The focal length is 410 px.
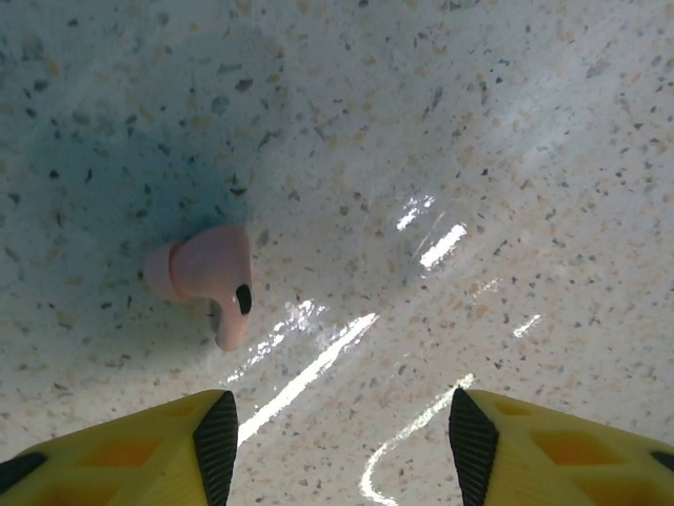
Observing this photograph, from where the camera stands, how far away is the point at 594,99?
0.109 meters

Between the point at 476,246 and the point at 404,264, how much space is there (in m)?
0.022

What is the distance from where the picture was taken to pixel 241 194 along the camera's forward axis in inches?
3.68

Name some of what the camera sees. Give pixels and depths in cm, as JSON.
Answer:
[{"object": "speckled counter", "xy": [474, 127], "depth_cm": 10.3}]

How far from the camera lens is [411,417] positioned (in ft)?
0.434

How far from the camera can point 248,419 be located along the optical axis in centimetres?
11.5

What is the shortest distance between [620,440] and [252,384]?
0.273 feet

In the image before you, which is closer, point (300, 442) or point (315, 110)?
point (315, 110)

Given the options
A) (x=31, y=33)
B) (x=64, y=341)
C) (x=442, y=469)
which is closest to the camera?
(x=31, y=33)

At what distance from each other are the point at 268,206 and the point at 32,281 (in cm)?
5.3

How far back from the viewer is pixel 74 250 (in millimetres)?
88

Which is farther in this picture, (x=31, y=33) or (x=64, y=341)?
(x=64, y=341)

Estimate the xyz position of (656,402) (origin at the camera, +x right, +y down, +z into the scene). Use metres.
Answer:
(0.130, 0.059, 0.166)

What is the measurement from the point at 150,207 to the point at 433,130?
68mm

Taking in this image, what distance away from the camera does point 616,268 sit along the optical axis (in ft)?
0.439

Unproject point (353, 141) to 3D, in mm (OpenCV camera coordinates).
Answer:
(3, -27, 96)

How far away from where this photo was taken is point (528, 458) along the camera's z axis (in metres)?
0.061

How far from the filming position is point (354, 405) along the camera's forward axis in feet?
0.407
